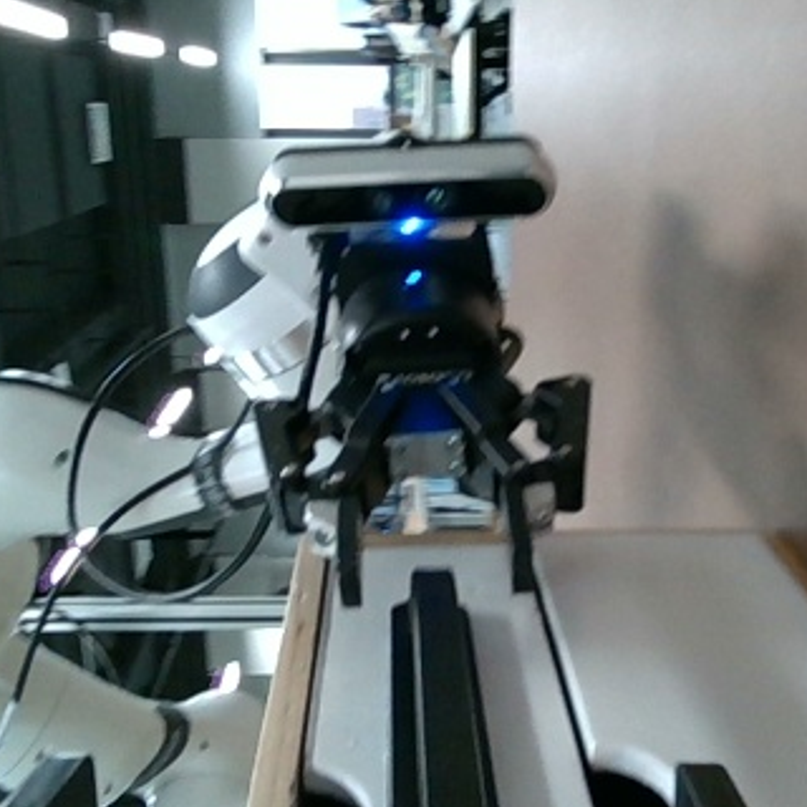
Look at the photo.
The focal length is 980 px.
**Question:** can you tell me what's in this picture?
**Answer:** a black two-fingered robot gripper with a silver camera and blue lights faces us above a pale surface with a long black object, with white robot arm parts and cables off to the left.

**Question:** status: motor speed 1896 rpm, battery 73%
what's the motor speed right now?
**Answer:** 1896 rpm

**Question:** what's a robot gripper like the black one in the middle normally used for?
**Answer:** grabbing and holding things

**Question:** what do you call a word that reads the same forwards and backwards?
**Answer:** it's called a palindrome.

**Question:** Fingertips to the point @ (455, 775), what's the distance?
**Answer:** 5.4 cm.

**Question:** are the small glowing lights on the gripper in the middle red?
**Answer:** no, they're blue

